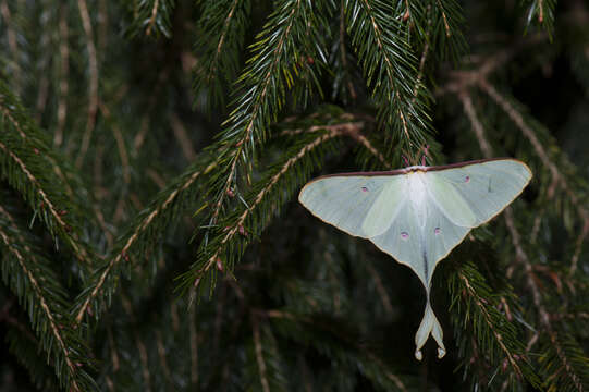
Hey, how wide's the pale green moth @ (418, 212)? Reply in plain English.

Around 9.7 centimeters, I'd say.

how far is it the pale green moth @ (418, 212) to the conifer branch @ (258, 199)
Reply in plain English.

approx 7.2 centimeters

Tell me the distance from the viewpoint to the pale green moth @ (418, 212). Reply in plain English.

Around 29.0 centimeters.

